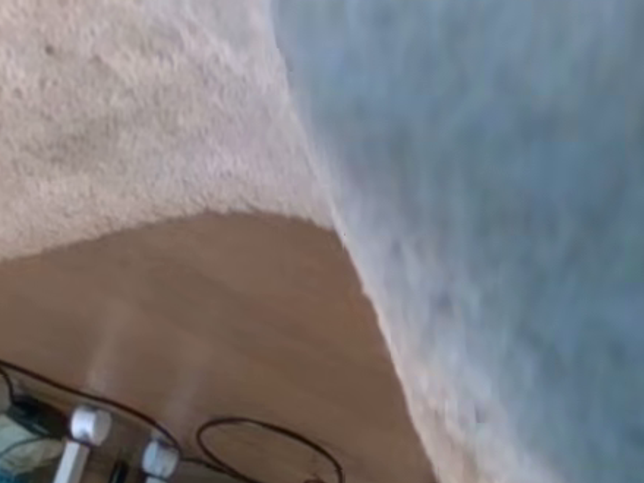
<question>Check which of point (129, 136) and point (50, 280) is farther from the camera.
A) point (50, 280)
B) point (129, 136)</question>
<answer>A)</answer>
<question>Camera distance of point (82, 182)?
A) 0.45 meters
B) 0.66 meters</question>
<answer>A)</answer>
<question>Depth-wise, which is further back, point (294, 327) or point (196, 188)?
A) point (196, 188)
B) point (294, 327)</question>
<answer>B)</answer>
